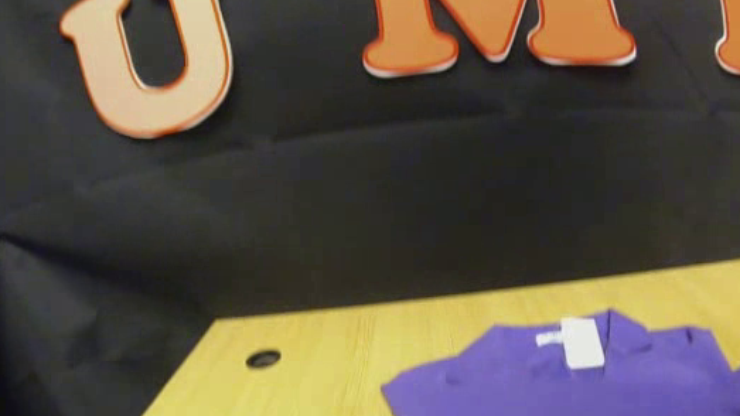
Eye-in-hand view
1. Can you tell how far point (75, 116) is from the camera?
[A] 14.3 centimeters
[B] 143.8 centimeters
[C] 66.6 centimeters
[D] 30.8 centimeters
[C] 66.6 centimeters
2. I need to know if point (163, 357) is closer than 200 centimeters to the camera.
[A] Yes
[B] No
[A] Yes
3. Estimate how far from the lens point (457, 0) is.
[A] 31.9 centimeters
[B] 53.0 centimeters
[B] 53.0 centimeters
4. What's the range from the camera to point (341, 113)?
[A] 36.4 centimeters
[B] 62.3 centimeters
[B] 62.3 centimeters
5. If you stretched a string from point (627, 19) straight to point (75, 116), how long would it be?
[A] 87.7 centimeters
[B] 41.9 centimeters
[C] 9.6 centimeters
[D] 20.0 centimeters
[A] 87.7 centimeters
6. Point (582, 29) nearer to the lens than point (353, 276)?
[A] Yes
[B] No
[A] Yes
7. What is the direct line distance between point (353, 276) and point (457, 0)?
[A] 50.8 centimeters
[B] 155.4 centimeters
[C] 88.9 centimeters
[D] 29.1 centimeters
[A] 50.8 centimeters
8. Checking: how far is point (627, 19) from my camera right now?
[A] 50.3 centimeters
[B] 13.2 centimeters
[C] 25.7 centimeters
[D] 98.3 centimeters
[A] 50.3 centimeters
